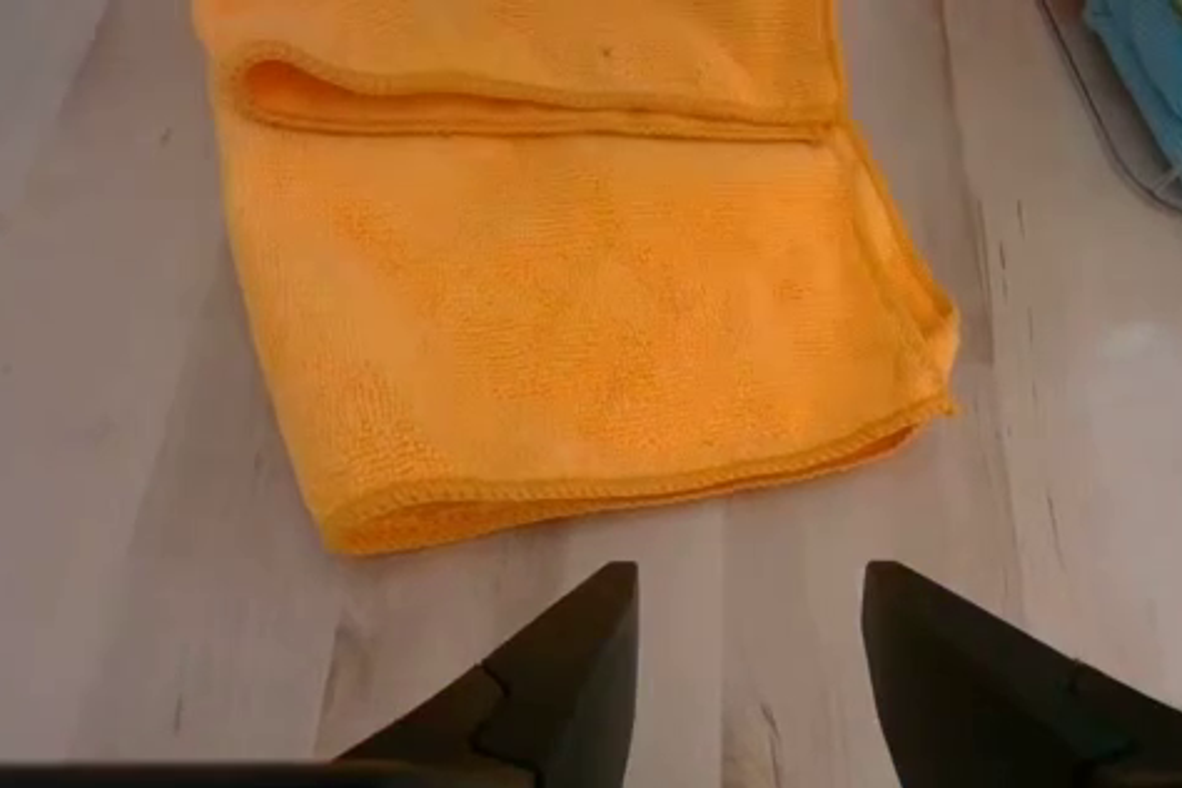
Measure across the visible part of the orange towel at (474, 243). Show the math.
True span ≈ 19.1 cm
Edges: (242, 285), (873, 173)
Span in the image = √((873 − 242)² + (285 − 173)²) = 641 px
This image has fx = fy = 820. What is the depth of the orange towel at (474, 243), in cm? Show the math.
Distance = focal length × true span ÷ span in the image = 820 × 19.1 ÷ 641 = 24.4 cm
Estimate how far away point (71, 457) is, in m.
0.18
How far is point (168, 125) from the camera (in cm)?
21.6
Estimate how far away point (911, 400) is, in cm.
22.9
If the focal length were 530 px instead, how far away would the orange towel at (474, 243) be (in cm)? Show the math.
Distance = focal length × true span ÷ span in the image = 530 × 19.1 ÷ 641 = 15.8 cm
